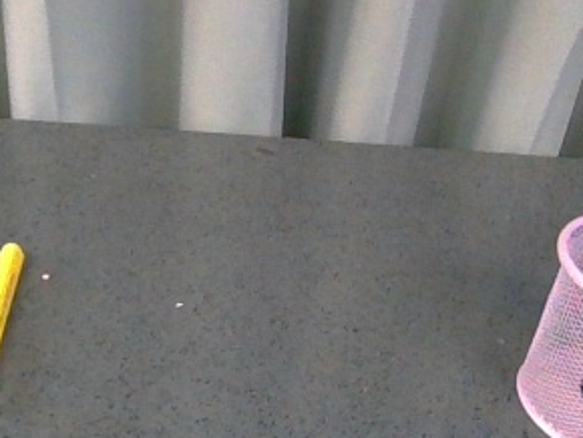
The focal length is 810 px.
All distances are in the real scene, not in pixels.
Quick check: how far is pixel column 95, row 290 from pixel column 511, row 350? 24.9 cm
Camera distance of pixel column 103, row 49? 64.0 cm
How far does pixel column 59, row 25 sit from pixel column 461, row 95? 34.3 cm
What depth would a depth sensor at the camera report for pixel column 95, row 290? 48.6 cm
Of pixel column 511, row 350 and pixel column 59, row 25, which lies nearer to the camera? pixel column 511, row 350
depth of pixel column 499, row 344 49.2 cm
Under 100 cm from the camera, pixel column 57, row 282? yes
what is distance of pixel column 461, row 95 to the camera 70.7 cm
